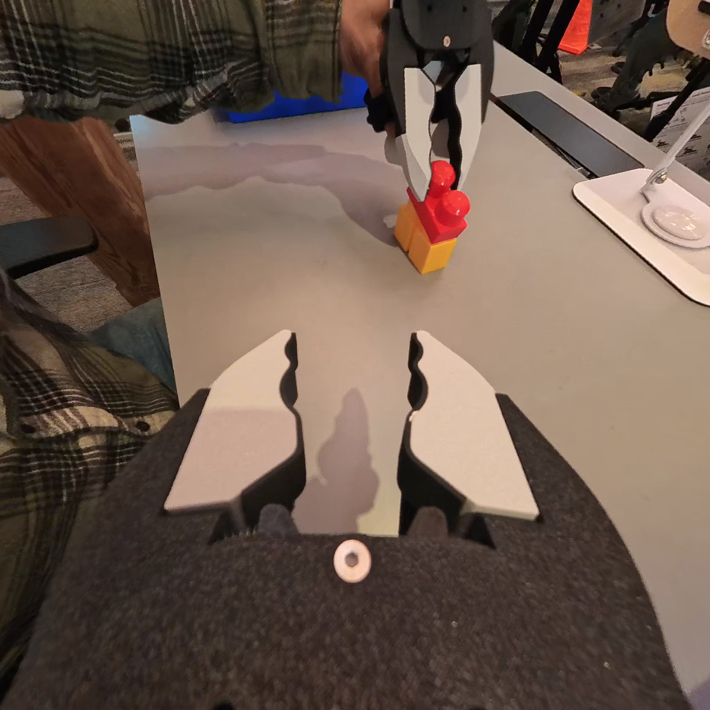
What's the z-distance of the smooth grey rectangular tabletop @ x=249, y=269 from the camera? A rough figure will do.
13 in.

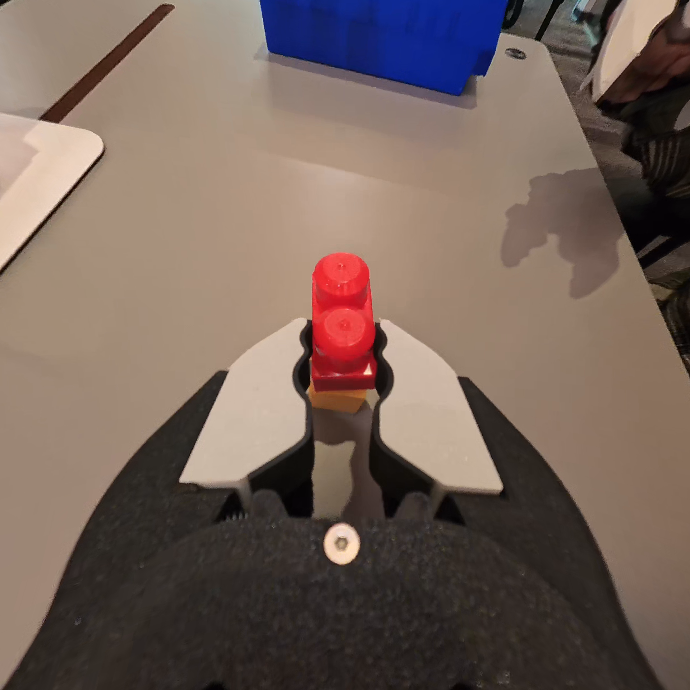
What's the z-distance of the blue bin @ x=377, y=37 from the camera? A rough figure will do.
14 in.

